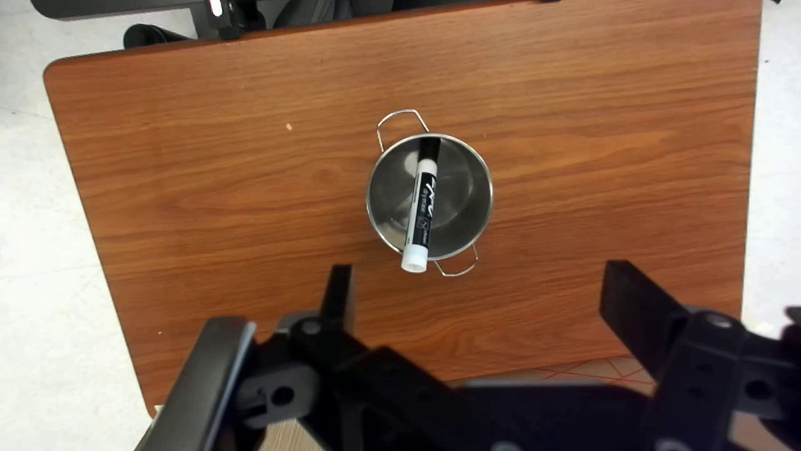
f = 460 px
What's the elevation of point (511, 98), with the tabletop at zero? 0 millimeters
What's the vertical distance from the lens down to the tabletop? 405 millimeters
